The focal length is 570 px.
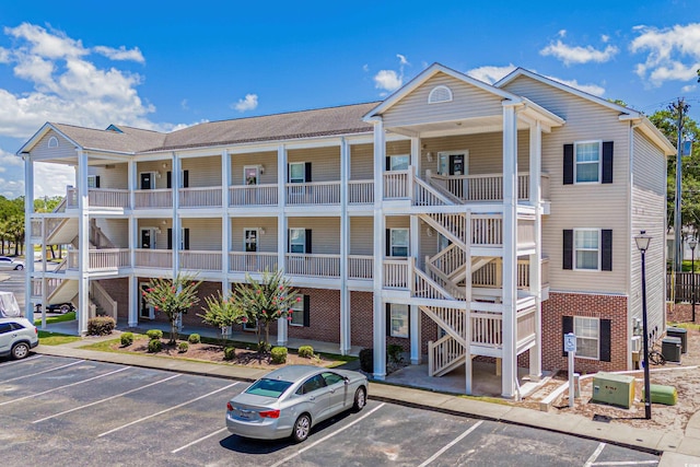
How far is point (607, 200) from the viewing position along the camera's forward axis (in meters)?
19.0

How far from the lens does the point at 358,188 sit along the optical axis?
72.0 feet

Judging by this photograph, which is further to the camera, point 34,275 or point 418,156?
point 34,275

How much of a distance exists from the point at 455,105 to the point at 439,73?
3.61 ft

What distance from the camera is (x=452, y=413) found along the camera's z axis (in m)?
14.9

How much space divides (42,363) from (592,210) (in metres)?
20.3

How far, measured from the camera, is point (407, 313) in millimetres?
22156

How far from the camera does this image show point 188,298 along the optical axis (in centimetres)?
2352

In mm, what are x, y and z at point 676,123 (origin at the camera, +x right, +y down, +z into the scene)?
(24947, -8441, 43656)

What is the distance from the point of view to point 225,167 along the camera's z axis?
24.8 m

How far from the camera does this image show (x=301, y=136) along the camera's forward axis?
23.2 m

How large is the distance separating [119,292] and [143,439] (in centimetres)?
1827

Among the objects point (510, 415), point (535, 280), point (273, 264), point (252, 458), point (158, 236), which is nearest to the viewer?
point (252, 458)

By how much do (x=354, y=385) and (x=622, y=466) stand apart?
6386 millimetres

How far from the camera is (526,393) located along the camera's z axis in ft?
54.5

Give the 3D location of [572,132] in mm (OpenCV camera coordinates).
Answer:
(7524, -3401, 19312)

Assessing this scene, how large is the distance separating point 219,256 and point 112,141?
27.2ft

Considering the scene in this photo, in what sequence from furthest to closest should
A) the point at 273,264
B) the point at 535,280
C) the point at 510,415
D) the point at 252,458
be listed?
1. the point at 273,264
2. the point at 535,280
3. the point at 510,415
4. the point at 252,458

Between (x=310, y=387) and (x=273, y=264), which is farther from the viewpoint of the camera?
(x=273, y=264)

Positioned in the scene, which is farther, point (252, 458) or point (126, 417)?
point (126, 417)

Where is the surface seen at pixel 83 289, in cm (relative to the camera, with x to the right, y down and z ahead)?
(-1181, 247, 2534)

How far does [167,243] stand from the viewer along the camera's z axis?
28922mm

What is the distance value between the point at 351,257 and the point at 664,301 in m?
14.7
